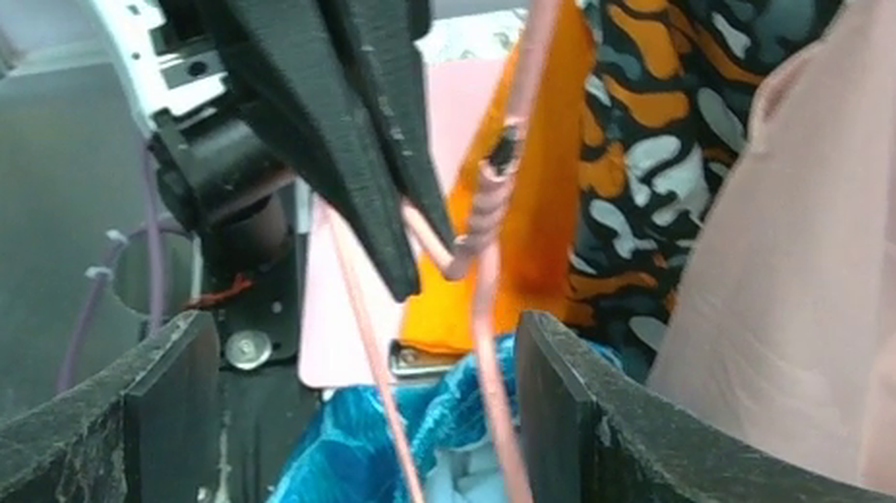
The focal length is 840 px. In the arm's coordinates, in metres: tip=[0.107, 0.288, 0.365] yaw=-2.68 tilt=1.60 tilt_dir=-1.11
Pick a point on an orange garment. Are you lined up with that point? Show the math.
Orange garment: pixel (540, 225)
Spot straight below the gripper: below the image
Error right in the image ≈ 0.071 m
Error up in the image ≈ 0.256 m
Image right, in the arm's axes = (cos(yaw), sin(yaw)) = (cos(-2.68), sin(-2.68)) = (-0.895, -0.445)
Image up, in the arm's axes = (-sin(yaw), cos(yaw)) = (0.445, -0.895)
Move = error right · image right + error up · image up = 0.071 · (-0.895, -0.445) + 0.256 · (0.445, -0.895) = (0.050, -0.261) m
New position = tip + move = (0.107, 0.288) + (0.050, -0.261) = (0.157, 0.027) m
Length of the move = √(0.050² + (-0.261)²) = 0.266 m
Lined up (within 0.02 m)? 0.266 ≥ 0.02, so no
